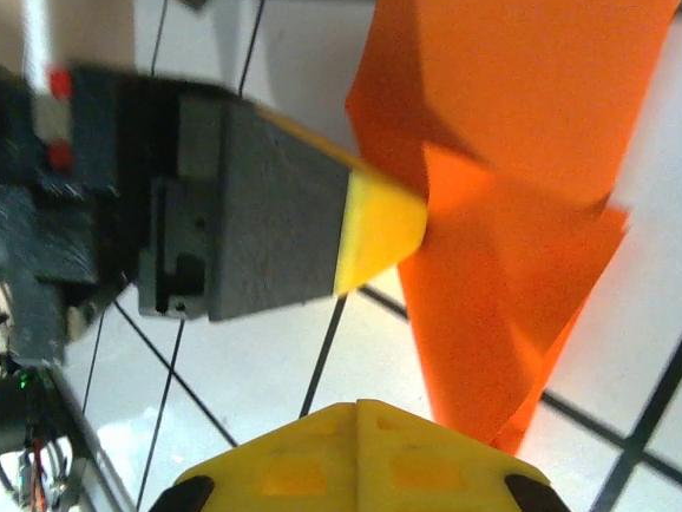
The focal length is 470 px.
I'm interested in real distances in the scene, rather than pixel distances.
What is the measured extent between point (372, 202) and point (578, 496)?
0.09m

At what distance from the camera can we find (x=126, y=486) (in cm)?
29.4

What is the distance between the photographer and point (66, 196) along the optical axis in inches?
3.71

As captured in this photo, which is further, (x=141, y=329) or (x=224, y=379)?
(x=141, y=329)

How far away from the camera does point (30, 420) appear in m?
0.37

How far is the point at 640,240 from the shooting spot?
11.1 centimetres

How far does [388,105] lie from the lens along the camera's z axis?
16.3 cm

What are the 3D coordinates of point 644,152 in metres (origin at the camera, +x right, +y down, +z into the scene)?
(0.073, -0.025, 0.111)

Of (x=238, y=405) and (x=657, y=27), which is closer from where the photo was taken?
(x=657, y=27)

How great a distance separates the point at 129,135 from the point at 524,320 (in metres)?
0.11

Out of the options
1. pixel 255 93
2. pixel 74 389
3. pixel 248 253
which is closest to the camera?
pixel 248 253

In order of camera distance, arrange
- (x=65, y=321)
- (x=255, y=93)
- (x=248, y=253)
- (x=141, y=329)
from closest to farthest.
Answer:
(x=65, y=321)
(x=248, y=253)
(x=255, y=93)
(x=141, y=329)

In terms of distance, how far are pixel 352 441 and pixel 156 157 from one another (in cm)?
8.2

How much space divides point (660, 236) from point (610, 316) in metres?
0.02

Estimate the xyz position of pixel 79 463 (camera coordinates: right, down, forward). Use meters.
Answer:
(-0.190, 0.150, 0.337)

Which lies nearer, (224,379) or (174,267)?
(174,267)

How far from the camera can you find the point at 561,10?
0.12m

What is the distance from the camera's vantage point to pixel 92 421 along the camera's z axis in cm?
33.6

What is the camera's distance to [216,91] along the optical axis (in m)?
0.12

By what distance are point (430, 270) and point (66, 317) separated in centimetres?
10.1

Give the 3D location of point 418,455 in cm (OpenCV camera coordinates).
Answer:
(1.2, 3.0, 7.0)

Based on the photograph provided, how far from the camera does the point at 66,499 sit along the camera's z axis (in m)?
0.34

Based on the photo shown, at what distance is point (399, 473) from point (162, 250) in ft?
0.29
